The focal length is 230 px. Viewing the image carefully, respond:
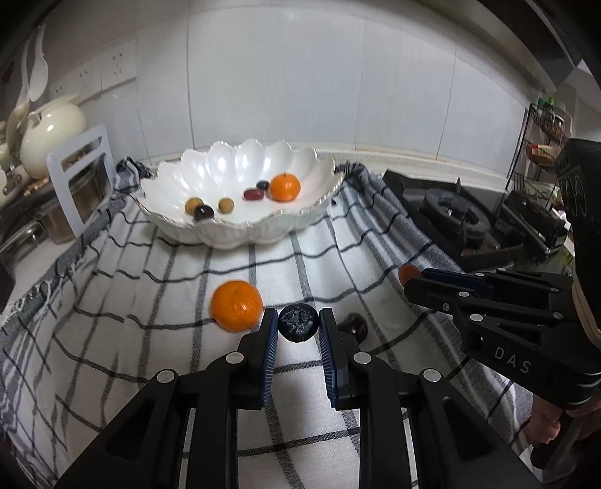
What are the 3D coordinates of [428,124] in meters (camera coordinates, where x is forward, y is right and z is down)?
(0.432, 0.319, -0.321)

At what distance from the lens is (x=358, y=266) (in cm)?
25.8

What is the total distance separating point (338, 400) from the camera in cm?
6.3

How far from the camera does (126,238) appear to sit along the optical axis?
276 millimetres

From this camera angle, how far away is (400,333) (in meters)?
0.192

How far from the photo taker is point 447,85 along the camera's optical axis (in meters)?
0.358

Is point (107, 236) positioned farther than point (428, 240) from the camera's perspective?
Yes

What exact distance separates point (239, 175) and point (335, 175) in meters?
0.186

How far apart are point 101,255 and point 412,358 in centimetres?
39.4

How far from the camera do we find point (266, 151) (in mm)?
398

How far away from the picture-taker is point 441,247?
22.3 cm

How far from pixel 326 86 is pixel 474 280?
42.4 centimetres

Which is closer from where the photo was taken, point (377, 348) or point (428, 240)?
point (377, 348)

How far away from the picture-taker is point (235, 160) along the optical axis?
39.2 cm

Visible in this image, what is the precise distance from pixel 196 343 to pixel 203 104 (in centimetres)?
40.5

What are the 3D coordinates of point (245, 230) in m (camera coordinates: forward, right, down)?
(0.212, -0.049, -0.023)
